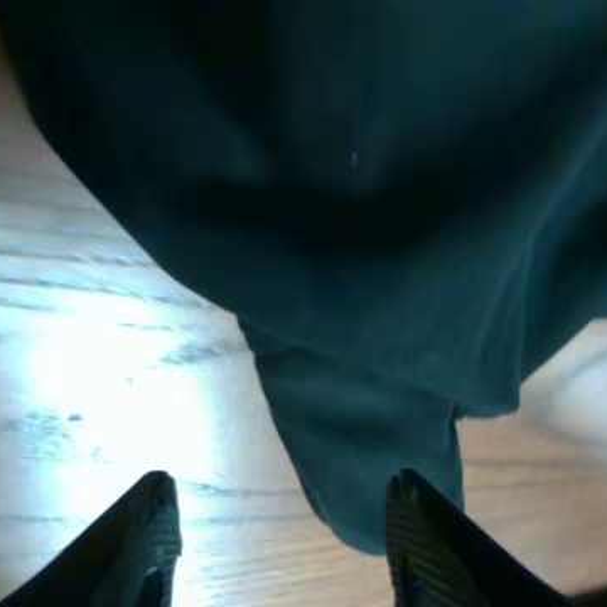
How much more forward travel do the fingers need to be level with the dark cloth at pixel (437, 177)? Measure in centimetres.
7.8
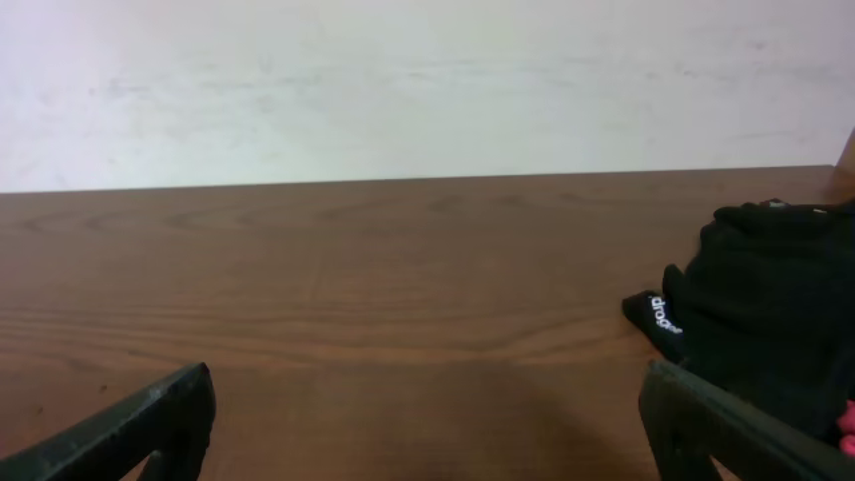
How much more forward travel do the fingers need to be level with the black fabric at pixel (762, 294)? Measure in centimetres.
19.1
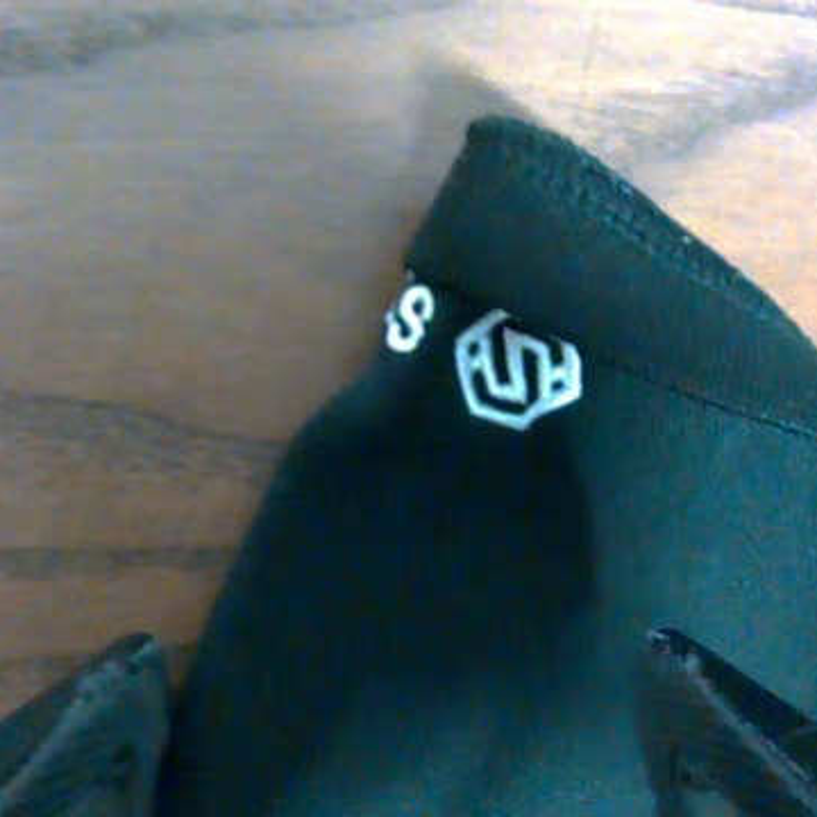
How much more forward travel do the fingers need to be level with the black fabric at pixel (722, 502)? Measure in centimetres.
3.0
